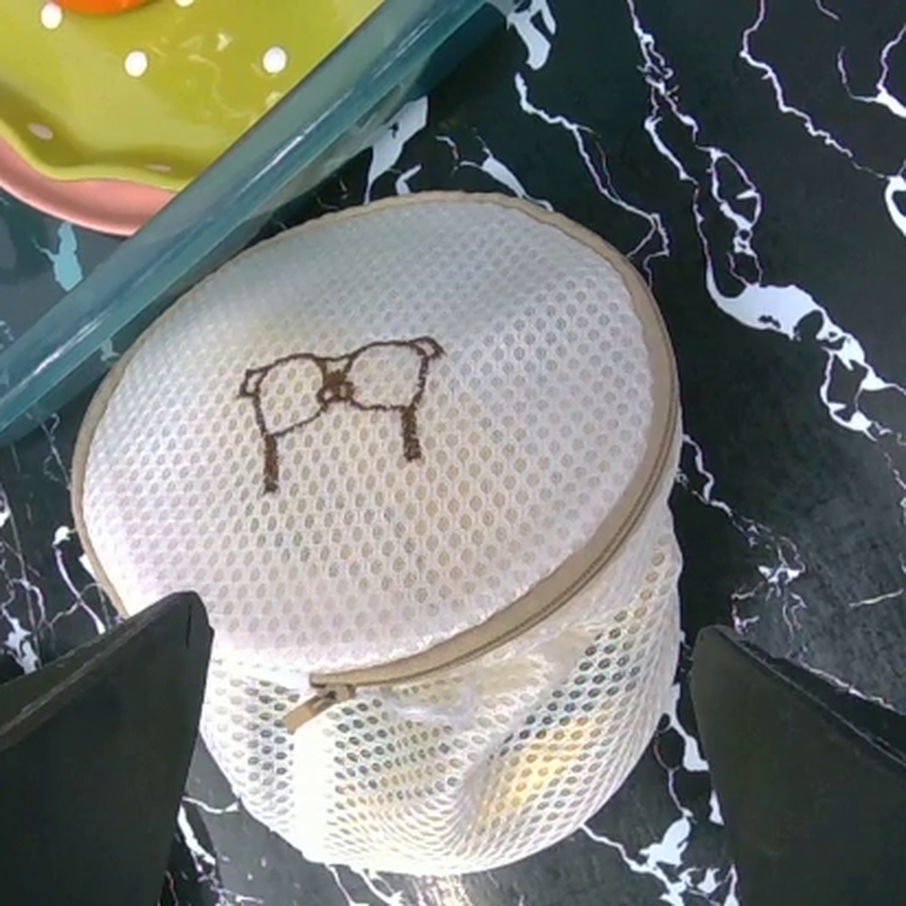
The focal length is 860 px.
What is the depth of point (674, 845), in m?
0.281
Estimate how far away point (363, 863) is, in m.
0.254
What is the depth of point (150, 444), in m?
0.233
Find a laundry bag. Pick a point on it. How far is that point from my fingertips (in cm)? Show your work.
Where the fingertips would meet: at (441, 648), depth ≈ 14.9 cm
Laundry bag: at (391, 437), depth ≈ 21.1 cm
Ahead = object depth - fingertip depth = 21.1 - 14.9 = 6.2 cm
Right of the fingertips ≈ -1.3 cm
Down from the fingertips ≈ -4.3 cm
Total distance = √(ahead² + right² + down²) = √(6.2² + (-1.3)² + (-4.3)²) = 7.7 cm
